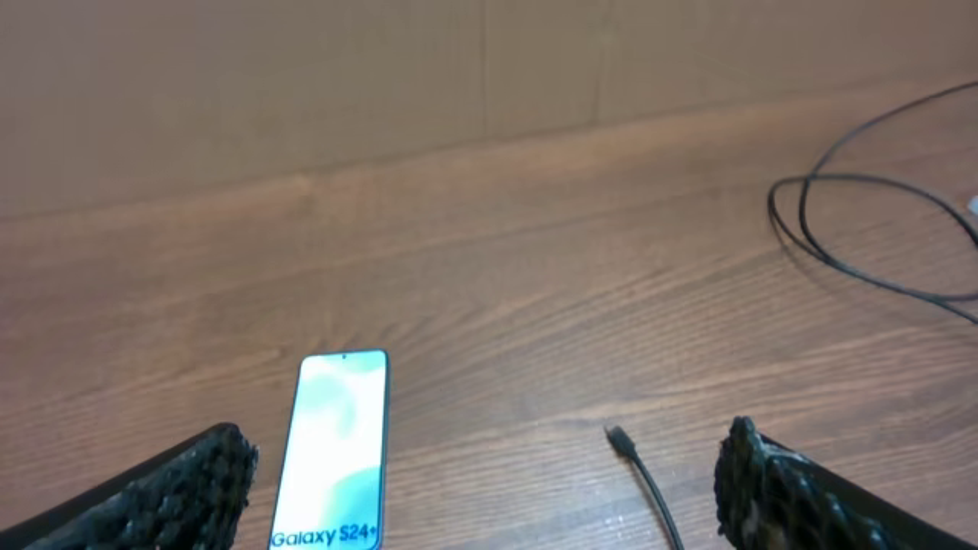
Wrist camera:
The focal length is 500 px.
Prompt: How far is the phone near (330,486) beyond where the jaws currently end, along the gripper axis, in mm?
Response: 180 mm

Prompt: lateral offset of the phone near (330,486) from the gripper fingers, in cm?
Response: left: 11.4 cm

